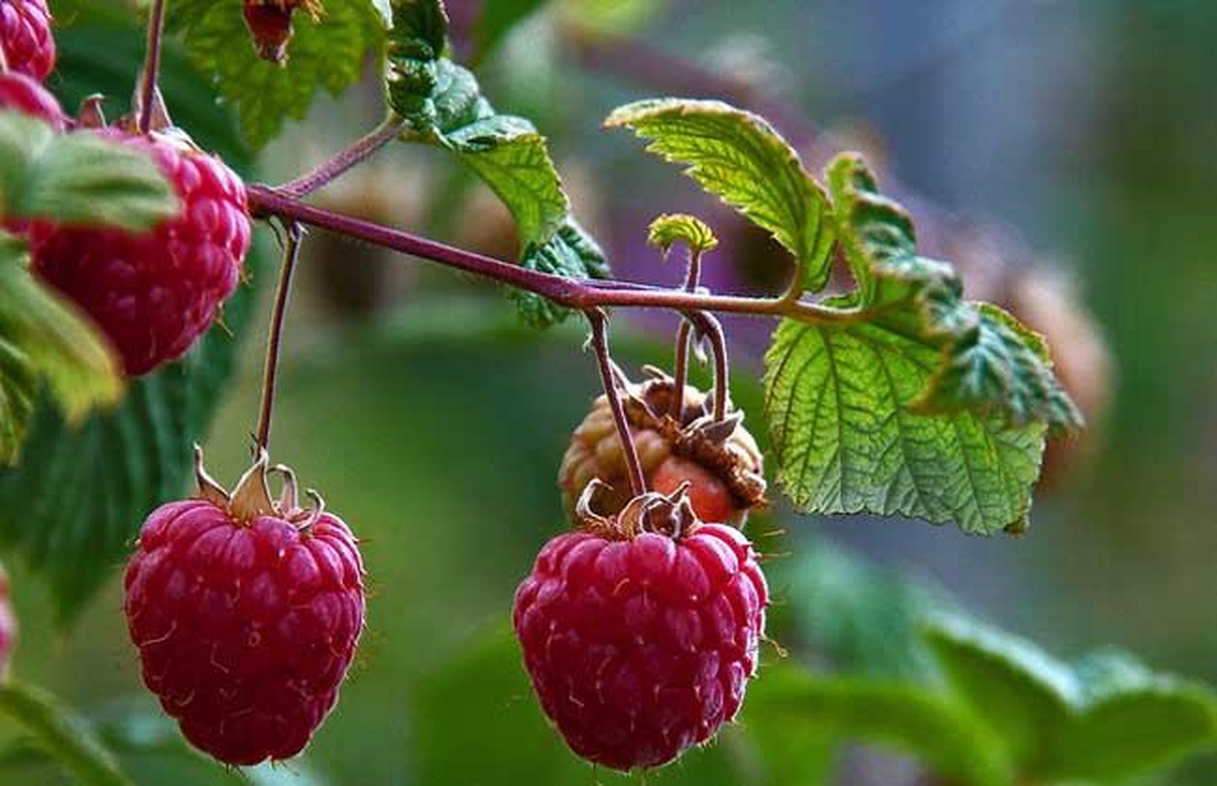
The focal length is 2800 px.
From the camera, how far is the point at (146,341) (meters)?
Estimated at 0.211 m.
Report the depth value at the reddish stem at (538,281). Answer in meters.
I'd estimate 0.230 m.
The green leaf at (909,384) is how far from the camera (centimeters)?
Roughly 24.5 cm from the viewpoint.
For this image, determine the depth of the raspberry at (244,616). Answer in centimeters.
That's 23.3 cm.
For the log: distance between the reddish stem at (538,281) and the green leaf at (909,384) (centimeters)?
Best guess: 3.6 cm.
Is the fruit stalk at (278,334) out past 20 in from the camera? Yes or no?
No.
